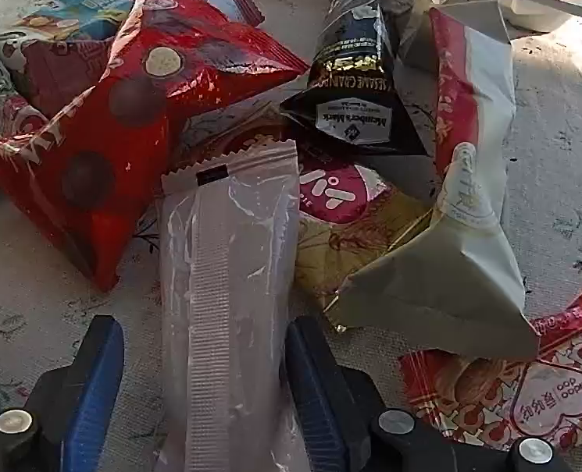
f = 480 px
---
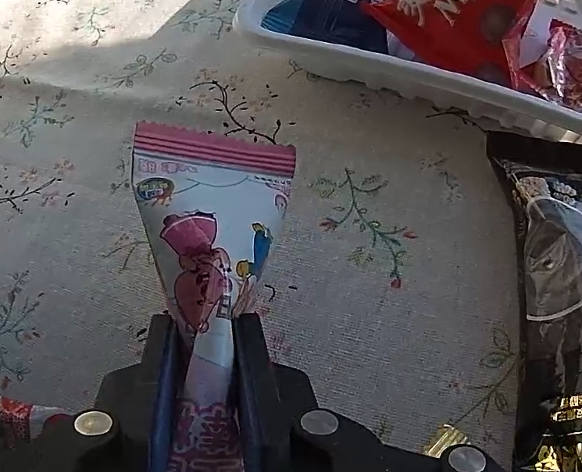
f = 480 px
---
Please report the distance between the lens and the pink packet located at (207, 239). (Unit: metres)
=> 0.109 meters
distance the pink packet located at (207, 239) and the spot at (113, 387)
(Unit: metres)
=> 0.040 meters
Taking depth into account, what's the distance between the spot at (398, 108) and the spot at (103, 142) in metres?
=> 0.122 meters
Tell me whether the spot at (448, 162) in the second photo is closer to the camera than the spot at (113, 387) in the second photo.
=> no
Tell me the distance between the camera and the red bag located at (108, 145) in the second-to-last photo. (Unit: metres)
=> 0.131 meters
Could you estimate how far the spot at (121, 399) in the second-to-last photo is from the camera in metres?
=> 0.125 meters
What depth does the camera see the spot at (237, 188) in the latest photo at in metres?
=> 0.121 meters
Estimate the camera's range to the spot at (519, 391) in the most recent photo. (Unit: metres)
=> 0.123 meters
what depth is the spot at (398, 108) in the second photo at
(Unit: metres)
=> 0.186 meters
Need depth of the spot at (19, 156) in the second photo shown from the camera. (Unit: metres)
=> 0.189 meters
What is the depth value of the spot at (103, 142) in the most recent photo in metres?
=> 0.188 meters
